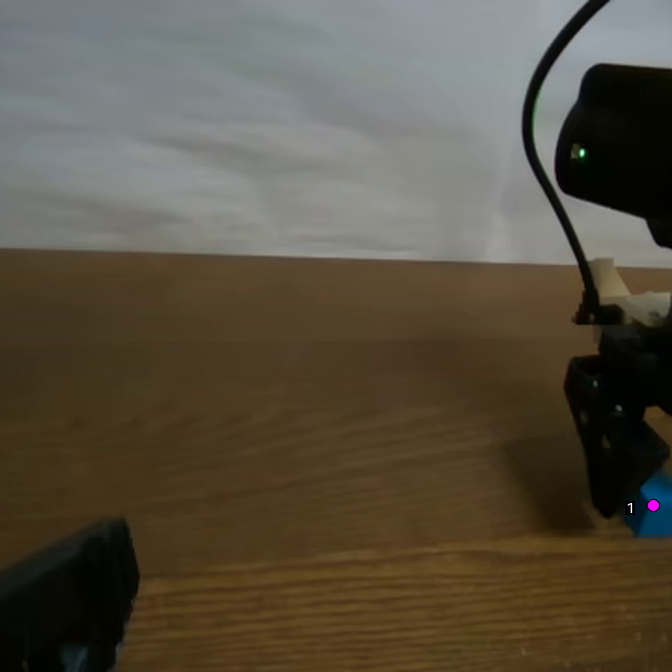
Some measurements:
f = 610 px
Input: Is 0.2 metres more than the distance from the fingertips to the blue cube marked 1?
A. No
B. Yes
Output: A
